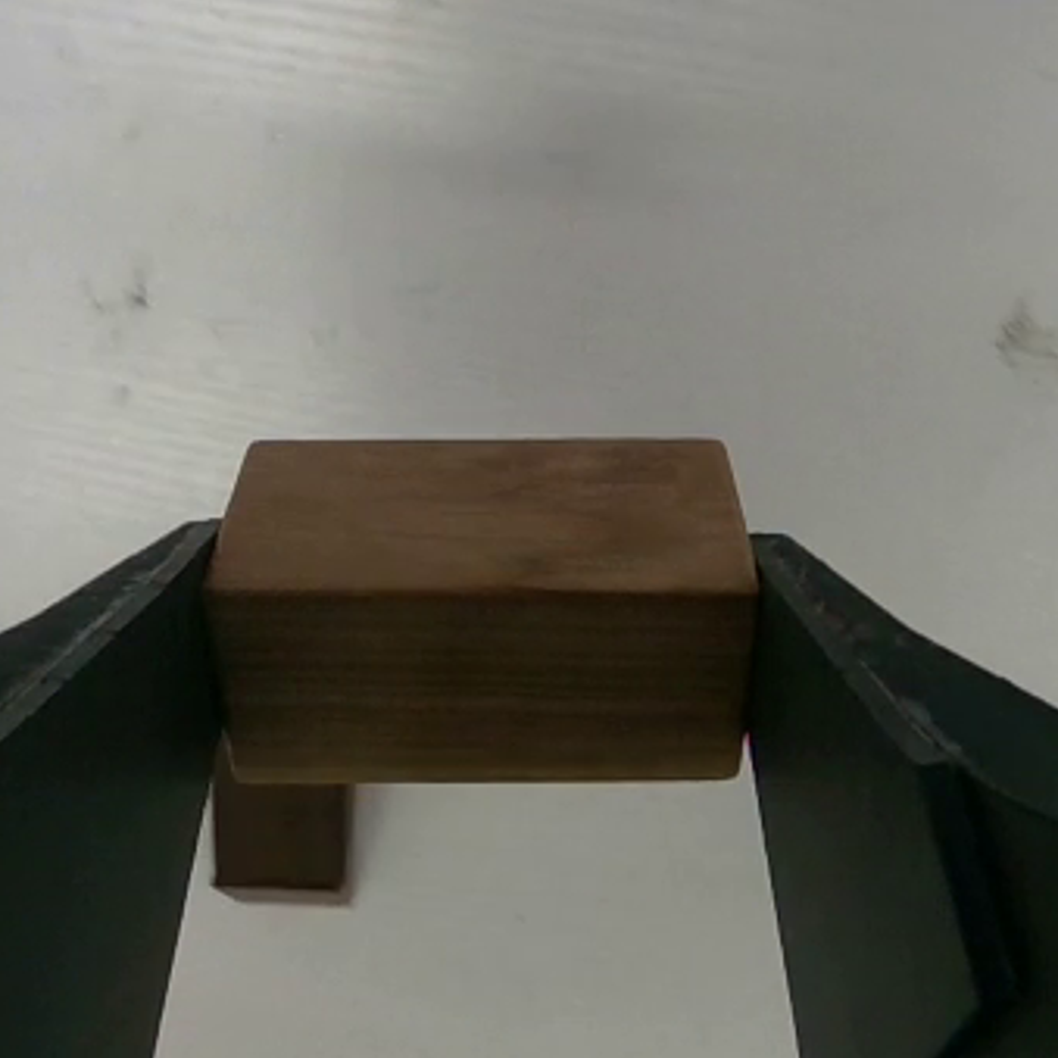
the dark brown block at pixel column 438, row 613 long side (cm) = 5.8
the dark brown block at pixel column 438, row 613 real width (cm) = 4.0
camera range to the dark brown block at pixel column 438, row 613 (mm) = 130
